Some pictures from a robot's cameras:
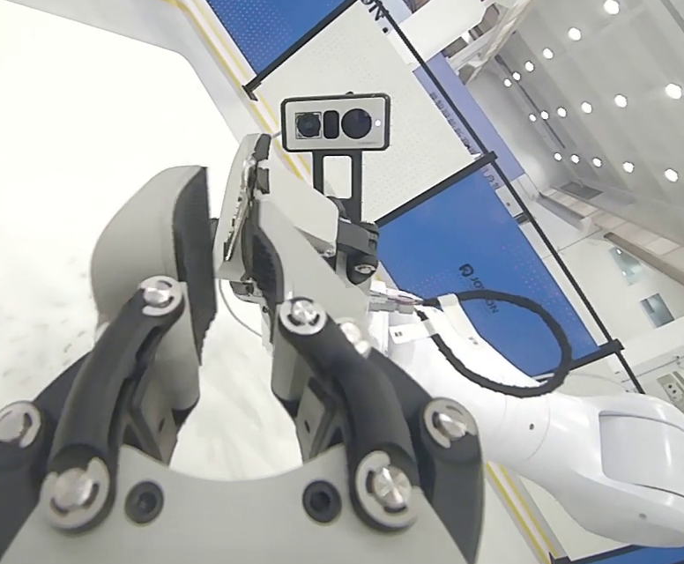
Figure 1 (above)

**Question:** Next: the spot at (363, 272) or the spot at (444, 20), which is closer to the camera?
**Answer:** The spot at (363, 272).

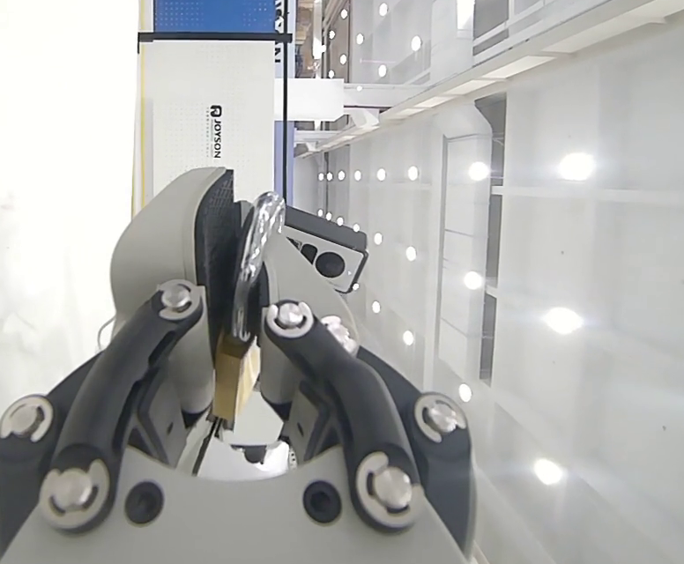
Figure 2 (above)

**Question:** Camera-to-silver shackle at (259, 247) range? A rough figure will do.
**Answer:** 0.12 metres.

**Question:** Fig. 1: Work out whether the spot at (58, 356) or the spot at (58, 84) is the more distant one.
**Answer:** The spot at (58, 84).

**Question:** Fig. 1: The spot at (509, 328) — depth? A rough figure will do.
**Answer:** 3.13 metres.

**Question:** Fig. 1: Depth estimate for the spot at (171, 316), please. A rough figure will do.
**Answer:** 0.08 metres.

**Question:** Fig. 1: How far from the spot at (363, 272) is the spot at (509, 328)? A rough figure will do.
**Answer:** 3.13 metres.

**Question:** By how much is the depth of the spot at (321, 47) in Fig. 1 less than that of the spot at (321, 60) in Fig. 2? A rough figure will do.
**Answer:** 3.38 metres.

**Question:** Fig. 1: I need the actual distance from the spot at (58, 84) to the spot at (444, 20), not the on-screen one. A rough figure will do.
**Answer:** 5.52 metres.

